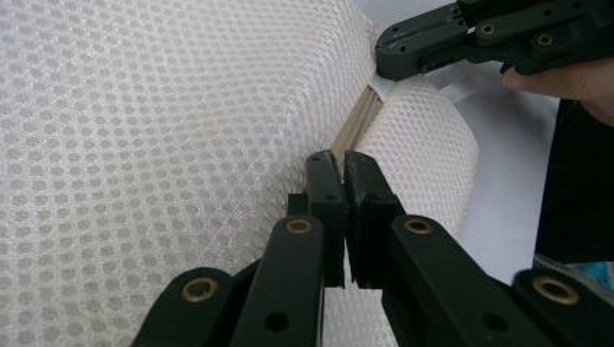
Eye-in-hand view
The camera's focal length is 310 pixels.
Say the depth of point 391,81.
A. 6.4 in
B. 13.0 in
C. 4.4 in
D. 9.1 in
A. 6.4 in

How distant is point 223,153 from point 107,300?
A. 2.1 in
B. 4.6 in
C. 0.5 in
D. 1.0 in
A. 2.1 in

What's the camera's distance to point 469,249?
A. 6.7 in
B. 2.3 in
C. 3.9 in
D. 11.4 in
A. 6.7 in

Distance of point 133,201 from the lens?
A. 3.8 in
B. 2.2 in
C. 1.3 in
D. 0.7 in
A. 3.8 in

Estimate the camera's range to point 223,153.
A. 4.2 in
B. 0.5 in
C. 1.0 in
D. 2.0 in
A. 4.2 in

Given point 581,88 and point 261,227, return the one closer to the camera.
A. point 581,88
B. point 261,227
B. point 261,227

